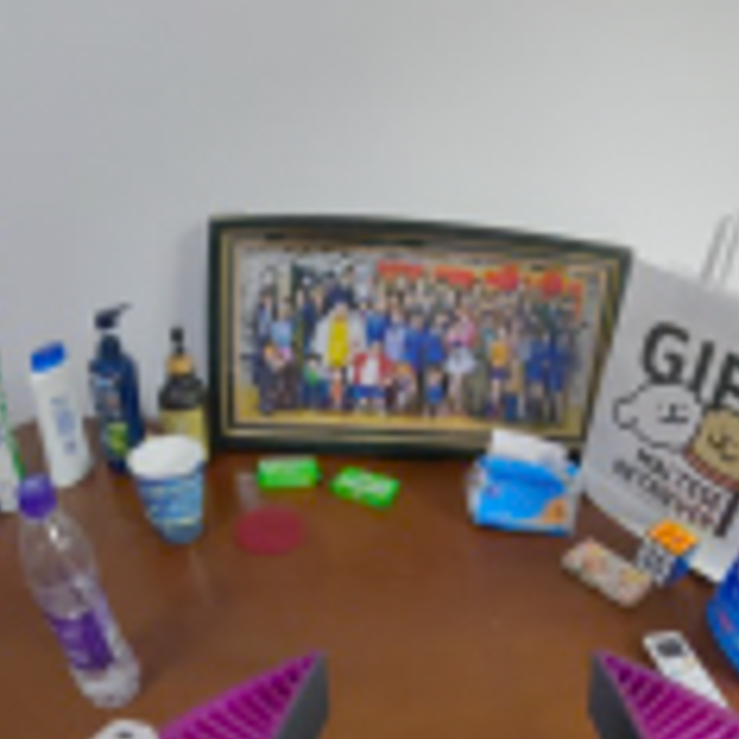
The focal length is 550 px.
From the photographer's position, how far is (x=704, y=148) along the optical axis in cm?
71.6

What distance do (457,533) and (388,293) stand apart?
1.122ft

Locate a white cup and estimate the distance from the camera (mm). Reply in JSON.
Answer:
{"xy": [173, 489], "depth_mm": 581}

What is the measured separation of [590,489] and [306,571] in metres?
0.413

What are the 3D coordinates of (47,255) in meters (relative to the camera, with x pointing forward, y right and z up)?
(0.793, -0.548, 0.208)

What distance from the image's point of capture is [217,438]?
2.672 feet

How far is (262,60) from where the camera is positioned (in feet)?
2.295

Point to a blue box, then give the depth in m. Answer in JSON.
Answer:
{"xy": [521, 489], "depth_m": 0.670}

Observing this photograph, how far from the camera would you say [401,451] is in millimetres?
813

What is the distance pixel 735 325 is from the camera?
0.517 meters

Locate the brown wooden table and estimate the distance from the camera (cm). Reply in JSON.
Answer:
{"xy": [438, 634], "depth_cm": 50.8}

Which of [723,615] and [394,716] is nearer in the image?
[394,716]

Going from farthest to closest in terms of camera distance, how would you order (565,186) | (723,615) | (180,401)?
(565,186), (180,401), (723,615)

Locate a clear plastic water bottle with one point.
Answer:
[66,596]

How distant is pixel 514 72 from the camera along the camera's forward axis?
2.315ft

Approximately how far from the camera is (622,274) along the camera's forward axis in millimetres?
749

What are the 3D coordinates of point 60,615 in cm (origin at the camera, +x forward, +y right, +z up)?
(34.9, -25.3, -17.6)

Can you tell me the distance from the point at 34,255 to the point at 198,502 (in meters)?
0.545

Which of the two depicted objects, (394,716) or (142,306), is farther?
(142,306)

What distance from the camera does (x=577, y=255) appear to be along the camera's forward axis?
2.453 feet

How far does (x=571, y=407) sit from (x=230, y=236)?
566 mm
